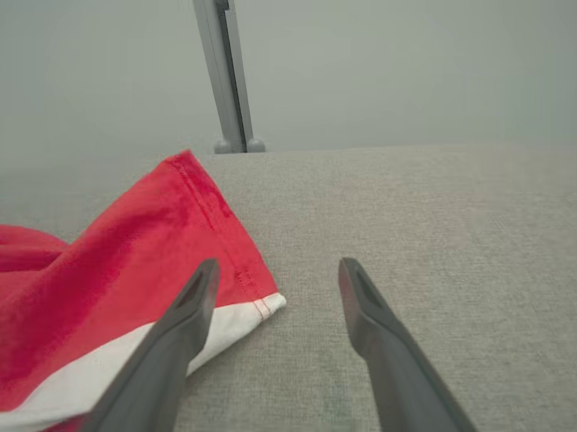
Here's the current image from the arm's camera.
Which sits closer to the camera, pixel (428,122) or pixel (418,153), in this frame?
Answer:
Pixel (418,153)
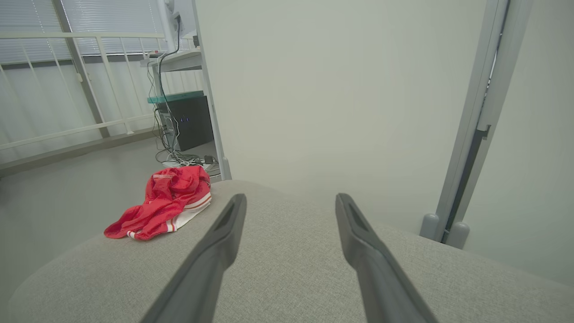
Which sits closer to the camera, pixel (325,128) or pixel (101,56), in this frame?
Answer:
Pixel (325,128)
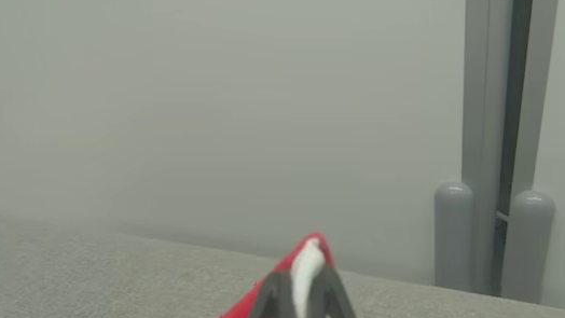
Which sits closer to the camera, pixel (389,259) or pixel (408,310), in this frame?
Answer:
Pixel (408,310)
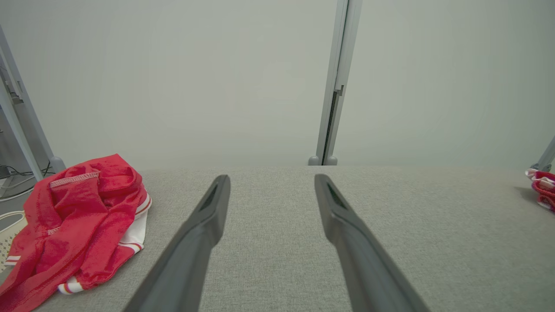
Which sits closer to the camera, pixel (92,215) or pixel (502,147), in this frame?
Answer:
Pixel (92,215)
